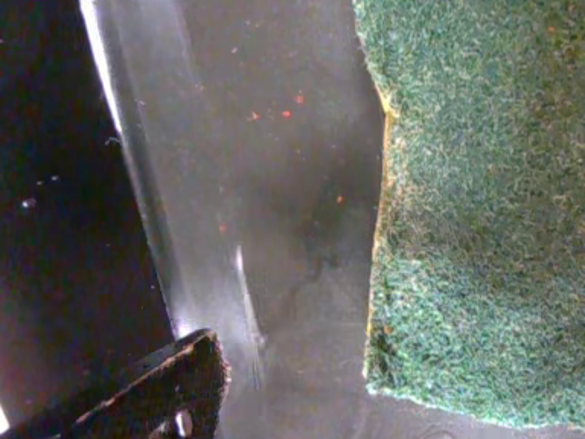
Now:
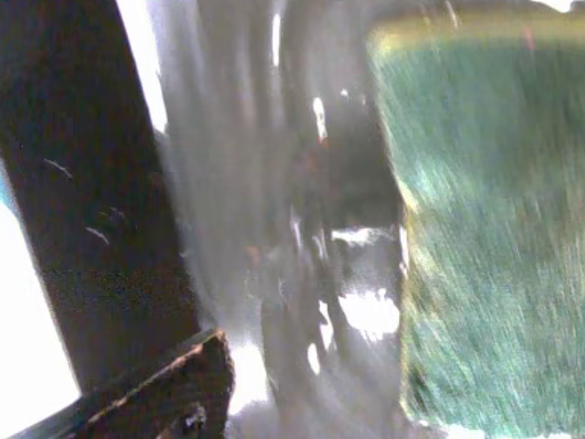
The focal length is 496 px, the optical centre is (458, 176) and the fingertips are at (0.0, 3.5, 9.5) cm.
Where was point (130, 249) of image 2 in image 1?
[67, 213]
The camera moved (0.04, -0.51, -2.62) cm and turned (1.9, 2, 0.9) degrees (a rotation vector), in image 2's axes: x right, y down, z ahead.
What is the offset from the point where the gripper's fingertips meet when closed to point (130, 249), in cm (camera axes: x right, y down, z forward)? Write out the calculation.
In image 1: (67, 213)
Lens distortion: small
With the camera's turn undone = (67, 213) rotated by (-1.9, -2, -0.9) degrees = (38, 237)
Disparity in x = 38 - 130 = -92 px
Pixels from centre = 38 - 458 = -420 px
Depth = (focal length * move right - pixels from centre * move ahead) / disparity = (496 * 0.04 - (-420) * (-2.62)) / (-92) = (19.84 - 1100.4) / (-92) = -1080.56 / (-92) = 11.7 cm
Right of the camera = (x - centre x) * depth / focal length = (130 - 458) * 11.7 / 496 = -7.7 cm
Down from the camera = (y - centre y) * depth / focal length = (249 - 176) * 11.7 / 496 = 1.7 cm
Offset = (right, down, depth) - fingertips = (-7.7, 1.7, 11.7) - (0.0, 3.5, 9.5) = (-7.7, -1.8, 2.2) cm
If I closed now, would that point be between the fingertips? no
